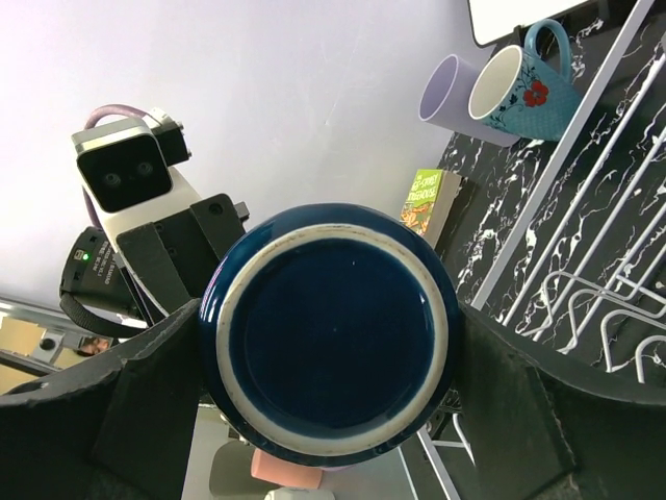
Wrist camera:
the dark blue mug @ column 331, row 327 aperture needed (cm): 7.7
the teal mug @ column 521, row 98 depth estimate (cm): 41.2
depth reading for the dish rack (cm): 34.1
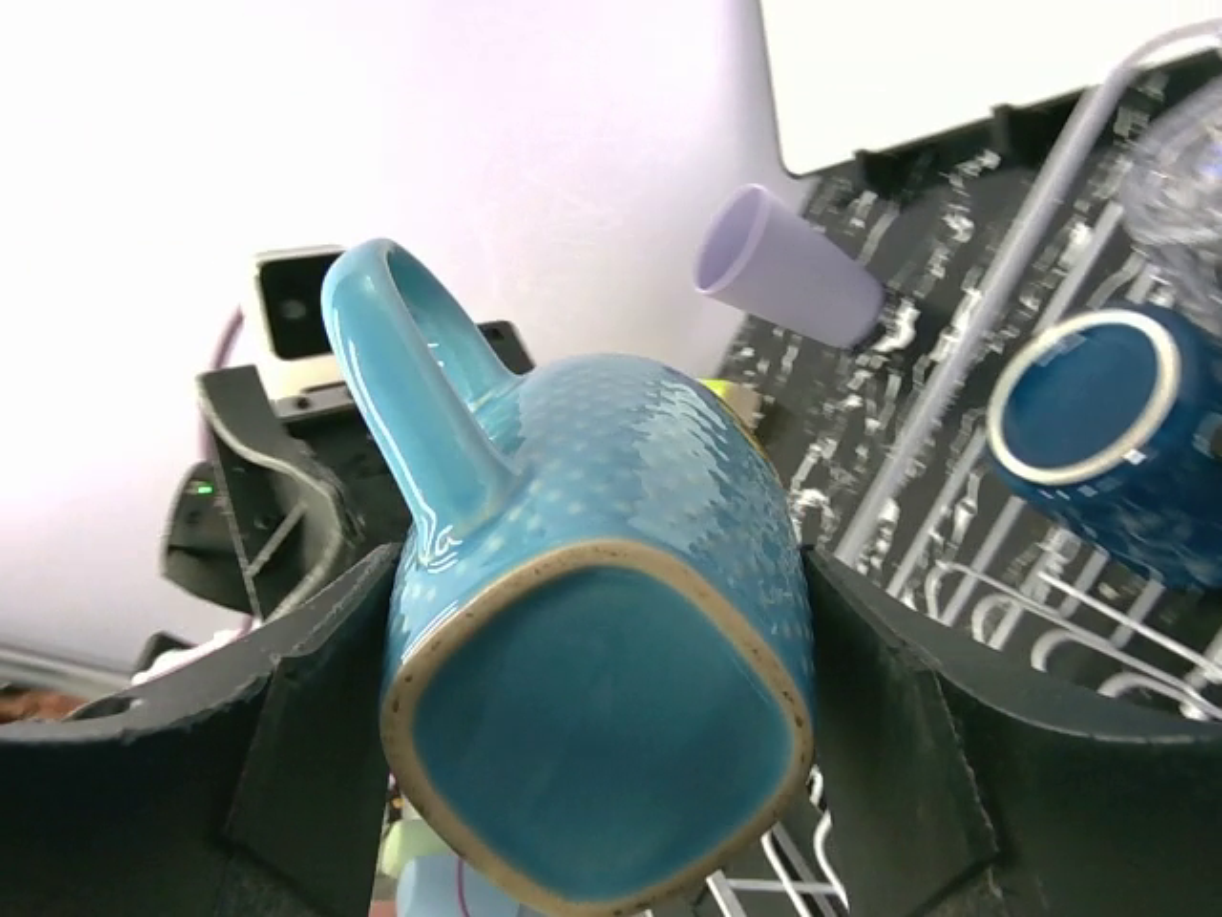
the lavender tumbler depth estimate (cm): 51.8
depth reading for the teal mug @ column 600, row 688 (cm): 9.1
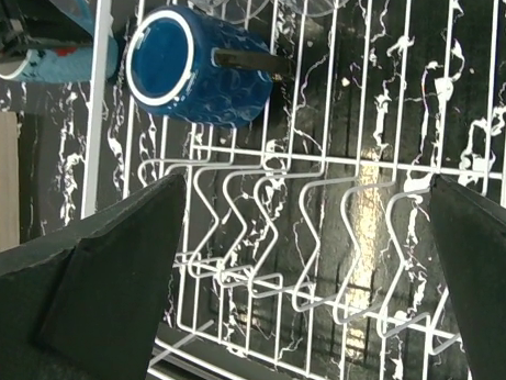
the dark blue mug @ column 198, row 68 depth estimate (cm): 29.6
depth reading for the handle @ column 278, row 66 (cm): 32.6
